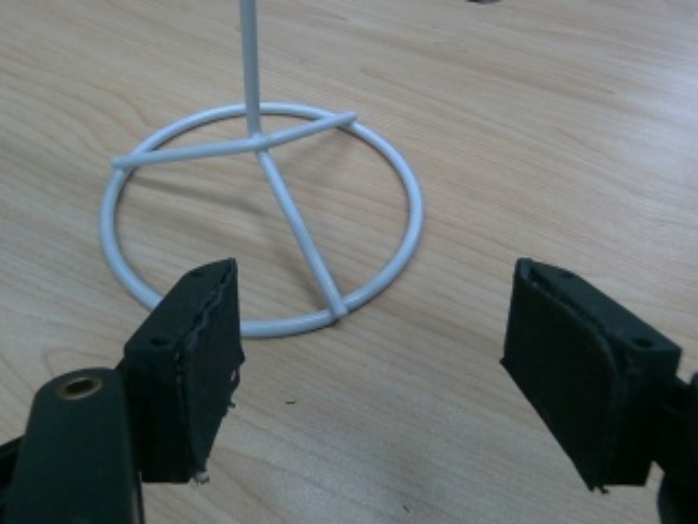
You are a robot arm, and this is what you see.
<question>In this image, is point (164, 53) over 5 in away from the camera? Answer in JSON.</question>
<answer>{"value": true}</answer>
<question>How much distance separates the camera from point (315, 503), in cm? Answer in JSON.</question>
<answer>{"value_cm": 13.6}</answer>
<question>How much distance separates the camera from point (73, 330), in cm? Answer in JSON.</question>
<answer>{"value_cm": 16.3}</answer>
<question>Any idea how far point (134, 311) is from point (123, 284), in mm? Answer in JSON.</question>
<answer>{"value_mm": 13}</answer>
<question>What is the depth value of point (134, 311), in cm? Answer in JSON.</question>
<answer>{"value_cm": 17.0}</answer>
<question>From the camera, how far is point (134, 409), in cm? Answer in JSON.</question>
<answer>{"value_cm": 6.6}</answer>
